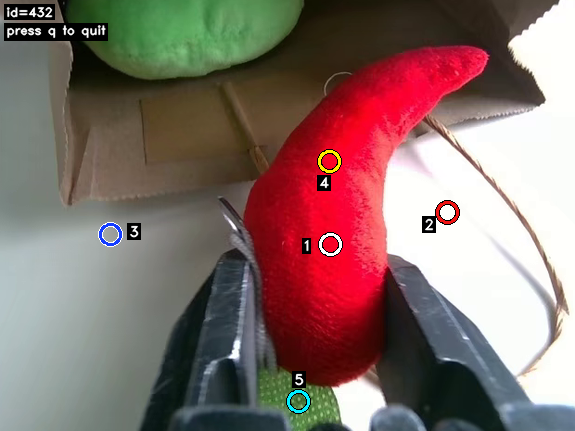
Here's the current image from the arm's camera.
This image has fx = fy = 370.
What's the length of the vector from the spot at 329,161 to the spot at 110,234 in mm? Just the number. 88
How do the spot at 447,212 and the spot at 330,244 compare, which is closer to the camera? spot at 330,244
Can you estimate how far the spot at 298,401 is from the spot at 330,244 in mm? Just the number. 39
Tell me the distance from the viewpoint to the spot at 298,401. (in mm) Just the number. 85
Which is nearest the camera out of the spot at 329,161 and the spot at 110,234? spot at 329,161
